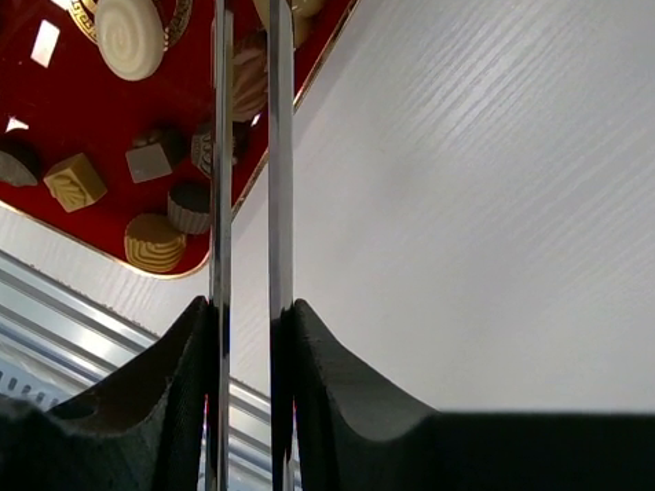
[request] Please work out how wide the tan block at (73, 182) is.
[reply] 2.3 cm
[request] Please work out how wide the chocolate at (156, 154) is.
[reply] 2.7 cm
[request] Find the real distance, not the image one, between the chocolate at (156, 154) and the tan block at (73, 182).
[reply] 5.1 cm
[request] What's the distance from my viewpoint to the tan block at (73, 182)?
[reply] 25.3 cm
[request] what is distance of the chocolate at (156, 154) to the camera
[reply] 22.9 cm
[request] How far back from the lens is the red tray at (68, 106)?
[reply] 24.6 cm
